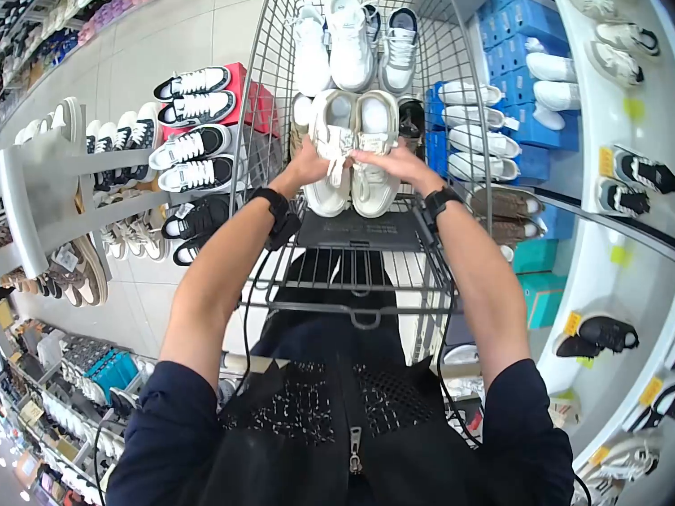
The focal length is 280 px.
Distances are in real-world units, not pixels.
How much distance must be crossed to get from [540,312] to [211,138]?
4.416 feet

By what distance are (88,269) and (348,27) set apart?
852mm

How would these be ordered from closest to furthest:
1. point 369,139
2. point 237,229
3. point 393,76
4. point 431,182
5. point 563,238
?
point 237,229 < point 431,182 < point 369,139 < point 393,76 < point 563,238

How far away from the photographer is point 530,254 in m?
1.00

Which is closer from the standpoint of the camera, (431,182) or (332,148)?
(431,182)

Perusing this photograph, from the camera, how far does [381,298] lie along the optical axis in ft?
2.37

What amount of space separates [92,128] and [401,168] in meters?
1.23

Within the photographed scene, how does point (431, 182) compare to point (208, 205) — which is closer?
point (431, 182)

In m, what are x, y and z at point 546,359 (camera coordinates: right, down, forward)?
(0.711, 0.354, 0.681)

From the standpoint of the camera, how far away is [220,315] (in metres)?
0.29

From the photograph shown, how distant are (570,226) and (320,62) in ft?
4.25

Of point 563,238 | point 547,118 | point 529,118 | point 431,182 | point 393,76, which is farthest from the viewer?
point 563,238

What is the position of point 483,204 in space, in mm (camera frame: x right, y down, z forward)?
(486, -159, 819)

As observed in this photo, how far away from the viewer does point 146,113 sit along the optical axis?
70.4 cm

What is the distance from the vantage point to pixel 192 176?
28.06 inches

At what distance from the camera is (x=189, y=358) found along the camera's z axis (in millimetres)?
217

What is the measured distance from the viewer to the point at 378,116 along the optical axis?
0.49 metres

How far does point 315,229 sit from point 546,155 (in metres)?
1.31

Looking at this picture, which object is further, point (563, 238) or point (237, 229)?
point (563, 238)

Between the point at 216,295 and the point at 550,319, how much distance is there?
4.102 ft

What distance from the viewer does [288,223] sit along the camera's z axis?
435mm

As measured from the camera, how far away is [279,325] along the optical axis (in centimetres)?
58.4

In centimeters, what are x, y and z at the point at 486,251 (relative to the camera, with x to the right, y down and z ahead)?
(18.3, -0.1, 30.3)
